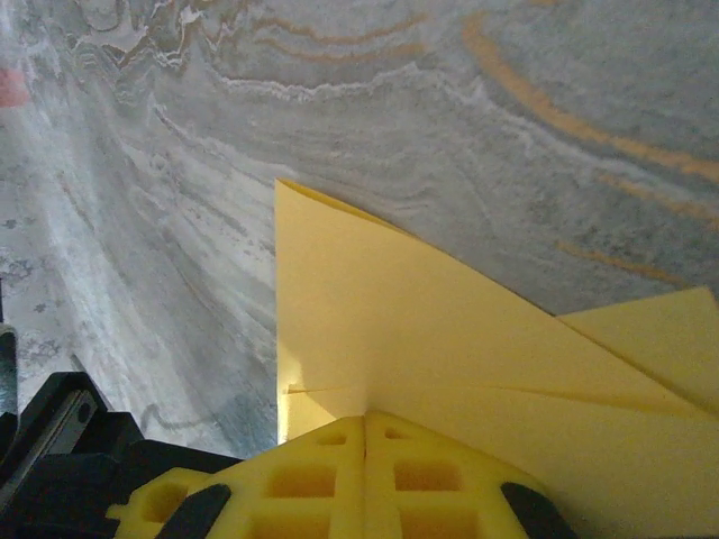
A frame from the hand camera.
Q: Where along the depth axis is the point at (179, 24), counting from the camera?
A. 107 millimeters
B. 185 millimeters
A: A. 107 millimeters
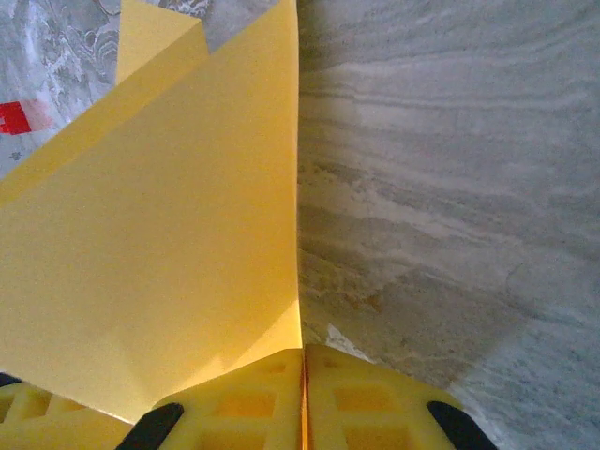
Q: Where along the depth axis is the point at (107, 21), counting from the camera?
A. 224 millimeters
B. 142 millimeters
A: B. 142 millimeters
